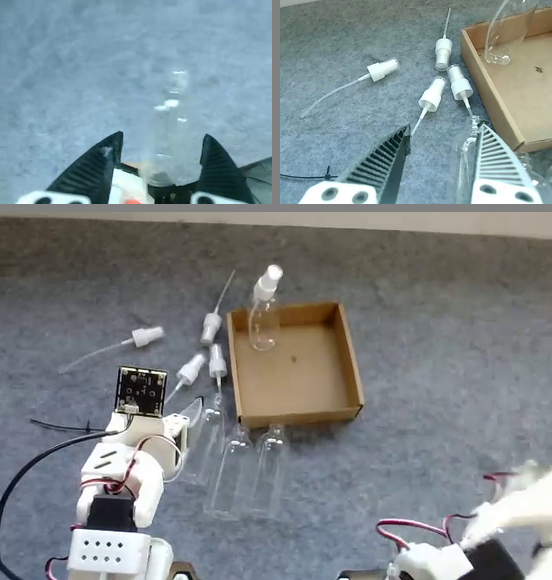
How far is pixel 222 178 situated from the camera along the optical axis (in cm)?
8.4

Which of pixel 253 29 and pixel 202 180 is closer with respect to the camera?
pixel 202 180

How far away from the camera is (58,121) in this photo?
201mm

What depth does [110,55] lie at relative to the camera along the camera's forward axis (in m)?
0.159

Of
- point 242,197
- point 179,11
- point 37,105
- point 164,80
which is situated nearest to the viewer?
point 242,197

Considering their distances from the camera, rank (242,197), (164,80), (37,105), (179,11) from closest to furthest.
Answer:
(242,197) < (179,11) < (164,80) < (37,105)

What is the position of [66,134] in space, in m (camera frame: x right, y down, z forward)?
(-0.081, 0.035, 0.209)

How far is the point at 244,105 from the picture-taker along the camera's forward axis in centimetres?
17.1

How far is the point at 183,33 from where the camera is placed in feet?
0.473

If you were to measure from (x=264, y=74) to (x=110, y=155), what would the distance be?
13.6 cm

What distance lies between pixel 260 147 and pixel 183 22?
0.146 metres

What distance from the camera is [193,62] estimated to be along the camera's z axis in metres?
0.155

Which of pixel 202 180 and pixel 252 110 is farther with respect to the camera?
pixel 252 110

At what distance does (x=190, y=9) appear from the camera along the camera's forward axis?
13.5 centimetres

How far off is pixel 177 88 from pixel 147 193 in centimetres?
14.5

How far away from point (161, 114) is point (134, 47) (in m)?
0.069

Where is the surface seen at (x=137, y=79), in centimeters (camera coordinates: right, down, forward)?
(-0.3, -2.0, 16.8)

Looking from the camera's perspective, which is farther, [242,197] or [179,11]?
[179,11]

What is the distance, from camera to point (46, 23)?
149 mm

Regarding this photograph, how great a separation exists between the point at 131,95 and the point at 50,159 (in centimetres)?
13.7

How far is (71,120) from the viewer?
0.198m

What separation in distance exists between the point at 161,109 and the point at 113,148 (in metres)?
0.084

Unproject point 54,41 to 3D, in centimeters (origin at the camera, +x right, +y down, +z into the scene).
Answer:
(-7.0, -5.0, 15.6)
